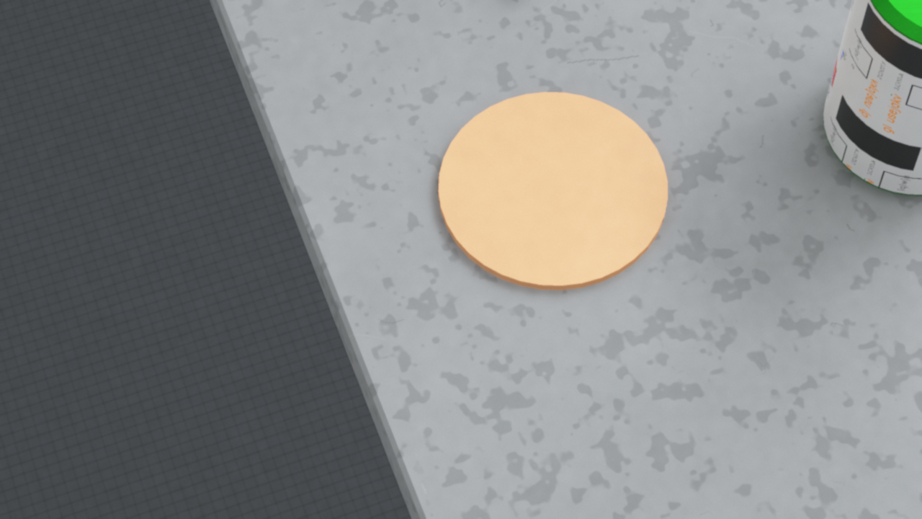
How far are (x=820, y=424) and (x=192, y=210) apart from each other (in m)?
1.194

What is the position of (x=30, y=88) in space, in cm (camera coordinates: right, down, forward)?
(-43.0, -17.1, 199.4)

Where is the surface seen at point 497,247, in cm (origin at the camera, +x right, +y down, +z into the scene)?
(1.5, -0.5, 84.0)

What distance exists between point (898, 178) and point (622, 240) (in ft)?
0.393

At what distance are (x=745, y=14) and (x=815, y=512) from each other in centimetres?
24.5

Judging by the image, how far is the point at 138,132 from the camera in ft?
6.452

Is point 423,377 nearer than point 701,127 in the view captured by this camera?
Yes

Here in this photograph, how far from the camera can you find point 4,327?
6.087 feet

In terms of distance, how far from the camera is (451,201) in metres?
0.852

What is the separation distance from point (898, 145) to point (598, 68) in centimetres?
14.2

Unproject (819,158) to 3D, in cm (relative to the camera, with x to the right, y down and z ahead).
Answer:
(15.6, -4.4, 86.7)

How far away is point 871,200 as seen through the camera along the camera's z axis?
33.71 inches

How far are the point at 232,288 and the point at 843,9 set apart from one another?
3.453ft

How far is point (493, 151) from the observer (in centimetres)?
86.4

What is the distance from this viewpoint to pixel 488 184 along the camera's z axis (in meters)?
0.856

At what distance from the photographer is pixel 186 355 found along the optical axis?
6.038 feet

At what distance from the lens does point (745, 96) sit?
884 mm

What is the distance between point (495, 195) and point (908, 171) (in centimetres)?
17.4

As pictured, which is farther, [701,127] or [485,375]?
[701,127]

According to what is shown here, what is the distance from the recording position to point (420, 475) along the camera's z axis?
79.1 cm
